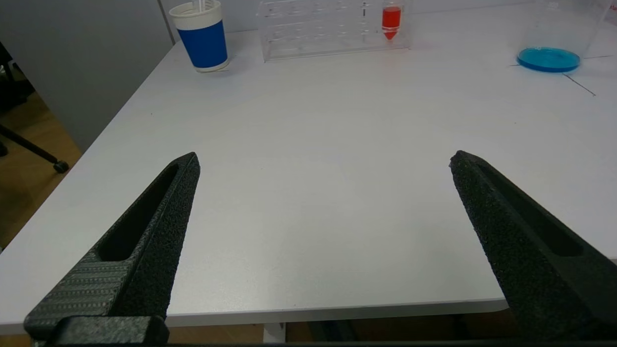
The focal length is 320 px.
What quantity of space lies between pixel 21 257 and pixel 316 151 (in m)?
0.281

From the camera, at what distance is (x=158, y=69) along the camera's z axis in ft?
1.815

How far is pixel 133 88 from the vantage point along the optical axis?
2.733 feet

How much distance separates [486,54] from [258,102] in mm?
344

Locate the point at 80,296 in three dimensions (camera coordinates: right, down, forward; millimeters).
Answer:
(-46, 25, 64)

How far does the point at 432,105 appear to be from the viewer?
38.0 centimetres

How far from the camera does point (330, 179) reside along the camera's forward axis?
0.304 m

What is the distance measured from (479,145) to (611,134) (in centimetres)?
12.6

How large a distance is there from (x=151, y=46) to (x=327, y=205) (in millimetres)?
695

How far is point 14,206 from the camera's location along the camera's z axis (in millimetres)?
1507

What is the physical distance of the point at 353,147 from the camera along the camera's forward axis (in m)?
0.336

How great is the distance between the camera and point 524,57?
0.431 metres

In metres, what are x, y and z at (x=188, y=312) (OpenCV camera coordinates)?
(-0.083, 0.096, 0.220)

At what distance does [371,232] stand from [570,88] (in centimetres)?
32.7

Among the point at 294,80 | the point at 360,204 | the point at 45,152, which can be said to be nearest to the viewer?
the point at 360,204

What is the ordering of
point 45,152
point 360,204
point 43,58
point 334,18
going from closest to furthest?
point 360,204 < point 334,18 < point 43,58 < point 45,152

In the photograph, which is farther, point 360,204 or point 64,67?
point 64,67

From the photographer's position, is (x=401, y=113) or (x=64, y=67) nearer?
(x=401, y=113)

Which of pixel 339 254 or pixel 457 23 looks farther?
pixel 457 23

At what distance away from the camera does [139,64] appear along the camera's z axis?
0.783 meters

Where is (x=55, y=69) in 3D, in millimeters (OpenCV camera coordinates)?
(-649, -266, 799)

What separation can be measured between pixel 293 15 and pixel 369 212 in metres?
0.479

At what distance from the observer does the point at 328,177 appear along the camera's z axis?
1.001 ft
